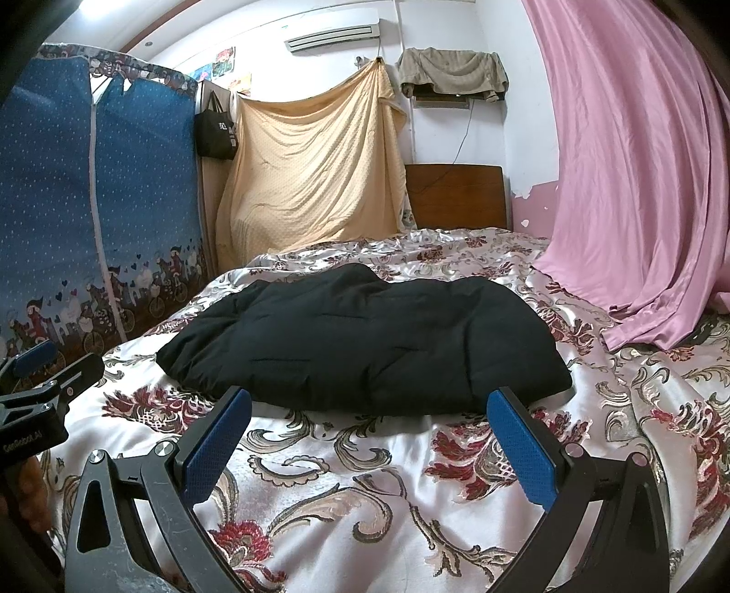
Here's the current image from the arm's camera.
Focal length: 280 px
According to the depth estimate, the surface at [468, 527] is 12.8 centimeters from the camera.
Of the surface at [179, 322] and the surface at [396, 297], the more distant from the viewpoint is the surface at [179, 322].
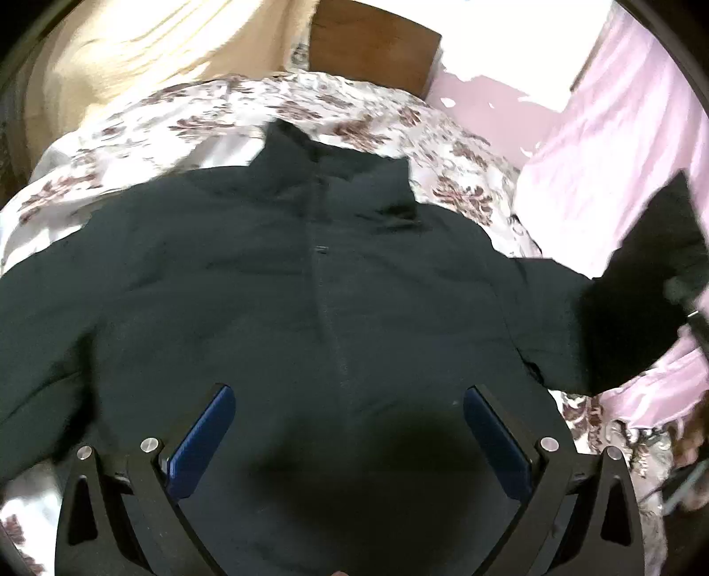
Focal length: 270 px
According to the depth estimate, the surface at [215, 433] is 8.7 centimeters from the camera.
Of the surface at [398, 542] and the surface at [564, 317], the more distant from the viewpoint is the surface at [564, 317].
